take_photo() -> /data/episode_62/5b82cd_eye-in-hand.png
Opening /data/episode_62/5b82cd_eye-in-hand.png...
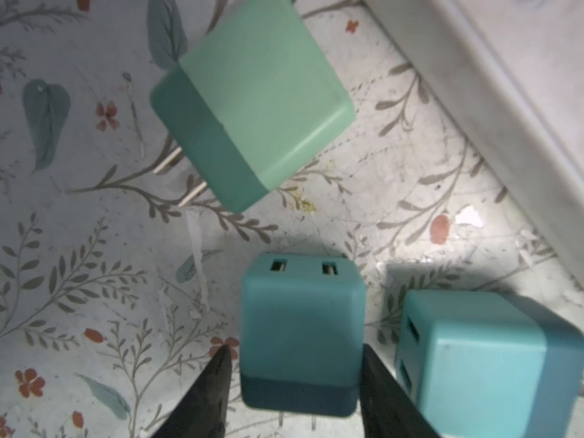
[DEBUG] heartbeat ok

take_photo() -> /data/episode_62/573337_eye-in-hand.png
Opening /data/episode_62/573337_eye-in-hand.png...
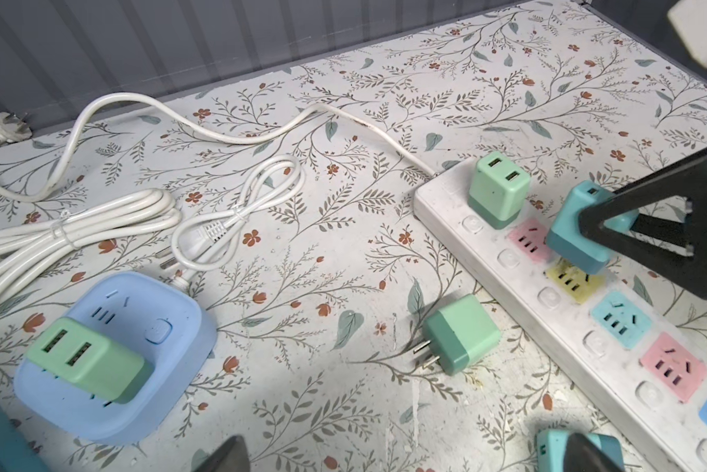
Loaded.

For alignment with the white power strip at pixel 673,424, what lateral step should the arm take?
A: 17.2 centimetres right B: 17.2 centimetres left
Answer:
A
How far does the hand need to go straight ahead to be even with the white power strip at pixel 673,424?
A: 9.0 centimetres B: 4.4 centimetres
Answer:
A
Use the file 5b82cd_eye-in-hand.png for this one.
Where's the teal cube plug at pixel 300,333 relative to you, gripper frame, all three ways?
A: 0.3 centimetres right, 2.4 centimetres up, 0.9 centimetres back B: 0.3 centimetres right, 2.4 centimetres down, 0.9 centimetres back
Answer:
A
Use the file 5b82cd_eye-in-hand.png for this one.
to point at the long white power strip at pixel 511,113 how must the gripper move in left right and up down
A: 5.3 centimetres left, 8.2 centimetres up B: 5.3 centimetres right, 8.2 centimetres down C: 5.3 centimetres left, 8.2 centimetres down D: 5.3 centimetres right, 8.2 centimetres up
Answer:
D
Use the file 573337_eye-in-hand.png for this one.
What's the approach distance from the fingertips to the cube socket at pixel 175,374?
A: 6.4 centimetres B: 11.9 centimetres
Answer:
B
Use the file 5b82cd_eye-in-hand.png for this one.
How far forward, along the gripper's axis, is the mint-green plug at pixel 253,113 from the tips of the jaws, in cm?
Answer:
0.9 centimetres
